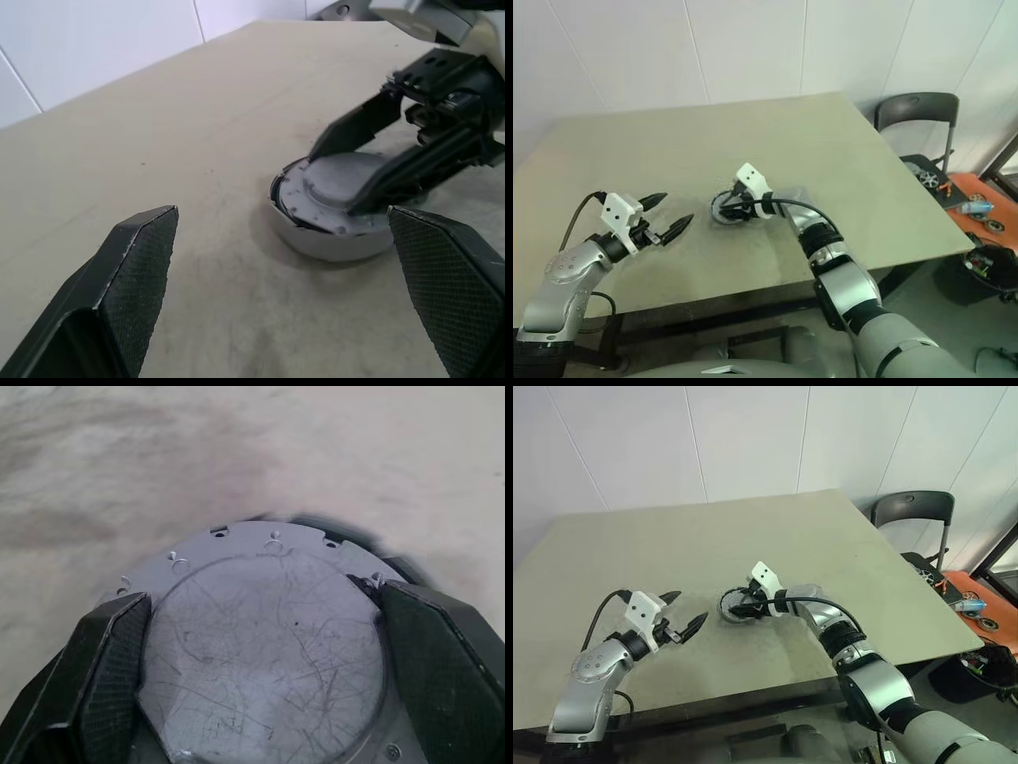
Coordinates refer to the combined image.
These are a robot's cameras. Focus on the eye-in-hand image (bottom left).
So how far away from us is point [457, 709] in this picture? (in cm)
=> 6.8 cm
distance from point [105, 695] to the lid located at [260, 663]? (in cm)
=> 3.6 cm
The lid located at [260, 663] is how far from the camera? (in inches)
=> 3.6 in
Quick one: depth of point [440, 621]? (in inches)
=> 3.0 in
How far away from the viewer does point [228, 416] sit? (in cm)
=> 20.4 cm
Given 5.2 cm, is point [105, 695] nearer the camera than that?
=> no
